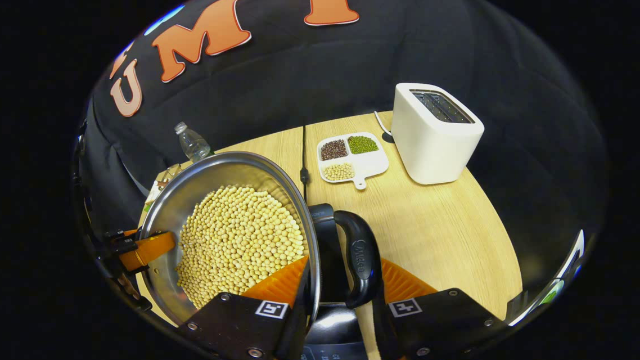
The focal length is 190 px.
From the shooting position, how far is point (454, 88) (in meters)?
0.391

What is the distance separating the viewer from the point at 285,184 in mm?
145

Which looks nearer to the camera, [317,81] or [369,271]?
[369,271]

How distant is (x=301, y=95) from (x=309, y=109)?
58 millimetres

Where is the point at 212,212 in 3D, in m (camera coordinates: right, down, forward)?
(-0.142, 0.047, 0.202)

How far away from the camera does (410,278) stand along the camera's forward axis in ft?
0.288

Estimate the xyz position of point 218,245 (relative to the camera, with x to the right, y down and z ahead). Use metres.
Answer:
(-0.120, 0.086, 0.174)

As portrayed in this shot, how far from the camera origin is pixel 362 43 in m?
0.315

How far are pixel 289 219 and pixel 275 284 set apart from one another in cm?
9.2

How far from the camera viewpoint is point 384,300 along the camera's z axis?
71mm

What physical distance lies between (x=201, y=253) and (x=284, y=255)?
0.116 m

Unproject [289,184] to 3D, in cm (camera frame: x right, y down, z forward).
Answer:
(-2.3, 0.4, 13.8)

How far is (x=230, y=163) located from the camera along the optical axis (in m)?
0.194

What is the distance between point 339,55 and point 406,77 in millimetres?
204

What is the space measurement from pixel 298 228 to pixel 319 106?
17.93 inches

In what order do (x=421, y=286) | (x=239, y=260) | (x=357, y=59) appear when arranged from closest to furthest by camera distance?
(x=421, y=286) → (x=239, y=260) → (x=357, y=59)

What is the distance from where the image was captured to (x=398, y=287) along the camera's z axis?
81mm

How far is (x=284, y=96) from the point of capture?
474 mm

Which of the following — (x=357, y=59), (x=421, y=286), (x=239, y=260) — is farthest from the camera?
(x=357, y=59)

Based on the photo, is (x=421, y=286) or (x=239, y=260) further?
(x=239, y=260)

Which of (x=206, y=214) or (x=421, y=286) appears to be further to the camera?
(x=206, y=214)

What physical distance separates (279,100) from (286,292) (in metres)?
0.538

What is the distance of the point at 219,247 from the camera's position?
6.76 inches
